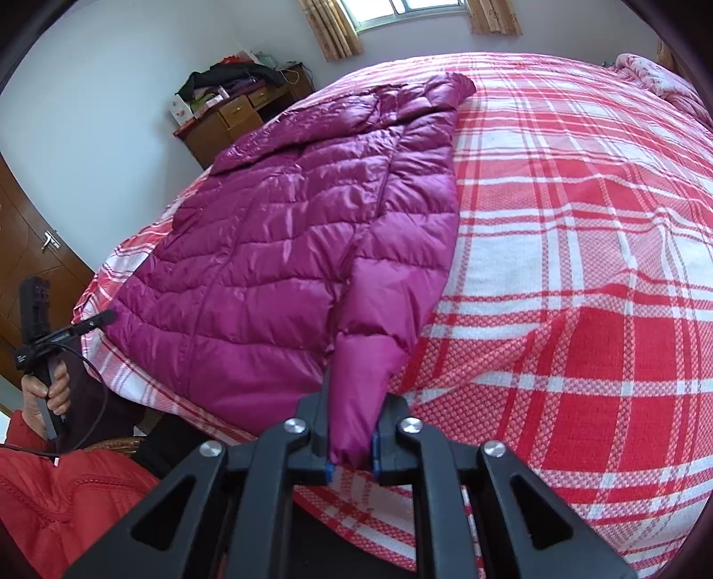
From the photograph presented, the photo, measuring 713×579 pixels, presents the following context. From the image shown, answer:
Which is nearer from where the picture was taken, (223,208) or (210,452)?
(210,452)

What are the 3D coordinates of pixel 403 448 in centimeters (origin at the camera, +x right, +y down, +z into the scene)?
(1.7, 4.4, 7.4)

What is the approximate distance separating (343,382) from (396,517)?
0.233 ft

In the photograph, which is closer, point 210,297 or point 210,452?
point 210,452

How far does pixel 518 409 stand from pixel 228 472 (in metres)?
0.113

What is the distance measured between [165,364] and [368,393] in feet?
0.615

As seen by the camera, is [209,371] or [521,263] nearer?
[521,263]

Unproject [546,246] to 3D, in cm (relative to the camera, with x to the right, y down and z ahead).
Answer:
(11.3, -3.3, 12.3)

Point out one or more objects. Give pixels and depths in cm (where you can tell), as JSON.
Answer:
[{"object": "wooden desk", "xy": [236, 120], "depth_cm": 144.5}, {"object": "door", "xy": [27, 250]}, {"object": "checked bed cover", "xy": [579, 267], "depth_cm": 10.6}]

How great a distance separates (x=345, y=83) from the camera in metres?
0.783

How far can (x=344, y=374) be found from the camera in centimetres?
9.7

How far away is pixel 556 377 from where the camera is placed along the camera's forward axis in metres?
0.091

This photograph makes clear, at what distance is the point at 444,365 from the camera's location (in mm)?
118

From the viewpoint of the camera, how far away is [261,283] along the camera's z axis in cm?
18.4

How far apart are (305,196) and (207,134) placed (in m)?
1.945

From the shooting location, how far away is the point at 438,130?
206 mm

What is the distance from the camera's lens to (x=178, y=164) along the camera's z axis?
64.55 inches

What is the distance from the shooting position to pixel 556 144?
0.170 m
